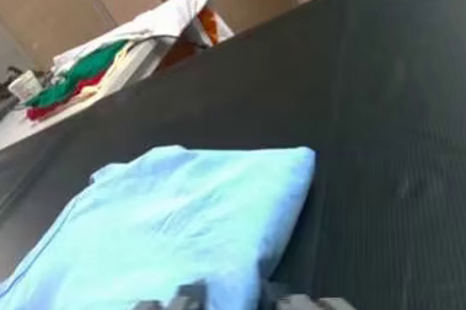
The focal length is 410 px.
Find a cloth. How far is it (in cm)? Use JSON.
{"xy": [95, 63], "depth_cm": 91.3}
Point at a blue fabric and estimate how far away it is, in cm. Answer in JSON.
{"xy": [182, 215], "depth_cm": 29.8}
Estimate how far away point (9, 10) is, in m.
2.061
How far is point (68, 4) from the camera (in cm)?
209.3
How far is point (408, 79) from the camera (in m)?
0.303
